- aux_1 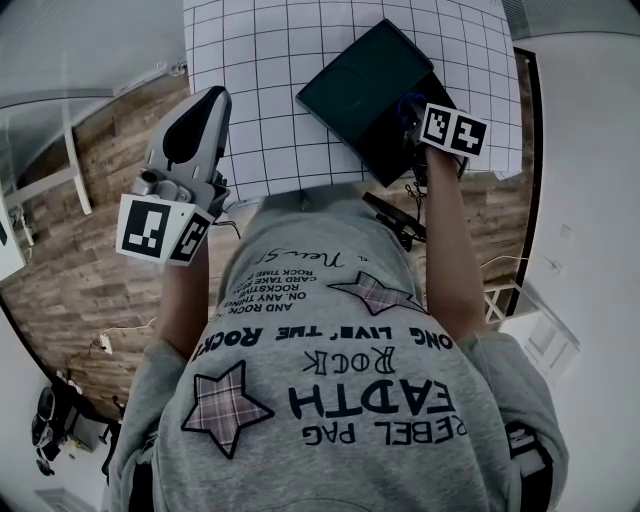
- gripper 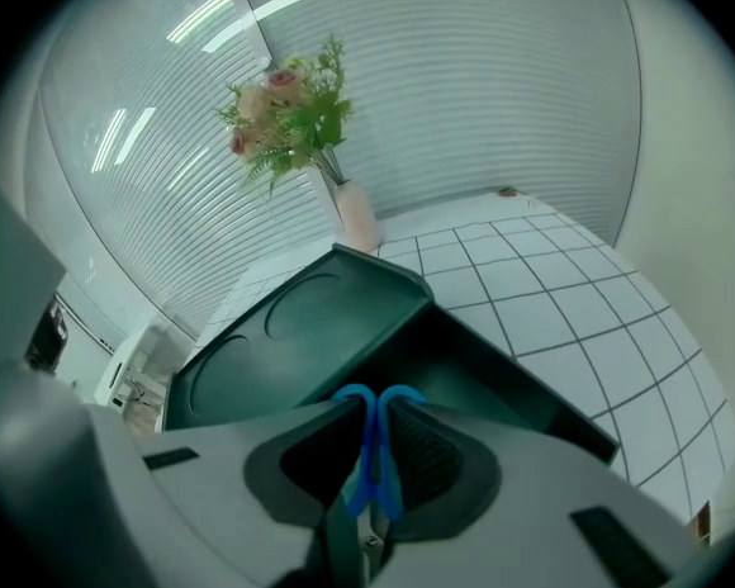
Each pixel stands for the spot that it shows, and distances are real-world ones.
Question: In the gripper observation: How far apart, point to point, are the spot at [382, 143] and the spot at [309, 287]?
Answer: Approximately 395mm.

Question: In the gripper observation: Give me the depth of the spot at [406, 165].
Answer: Maybe 404mm.

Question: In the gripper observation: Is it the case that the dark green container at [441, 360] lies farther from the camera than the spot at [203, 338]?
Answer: no

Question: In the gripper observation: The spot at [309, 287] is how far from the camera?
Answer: It's 188mm away.

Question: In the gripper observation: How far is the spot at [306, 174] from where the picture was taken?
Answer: The depth is 427mm.

